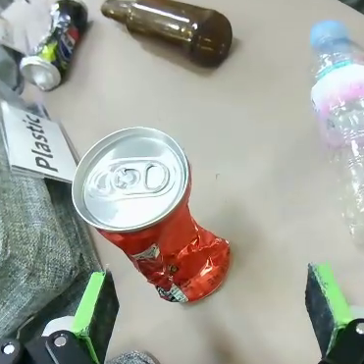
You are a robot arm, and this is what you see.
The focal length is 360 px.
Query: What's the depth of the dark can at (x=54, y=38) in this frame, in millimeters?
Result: roughly 411 mm
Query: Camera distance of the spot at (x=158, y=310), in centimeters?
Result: roughly 24.5 cm
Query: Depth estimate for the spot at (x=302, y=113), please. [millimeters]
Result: roughly 265 mm
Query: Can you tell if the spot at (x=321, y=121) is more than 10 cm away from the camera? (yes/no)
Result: yes
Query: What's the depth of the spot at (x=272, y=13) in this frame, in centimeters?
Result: roughly 32.9 cm
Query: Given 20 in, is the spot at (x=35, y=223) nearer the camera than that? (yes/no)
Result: yes
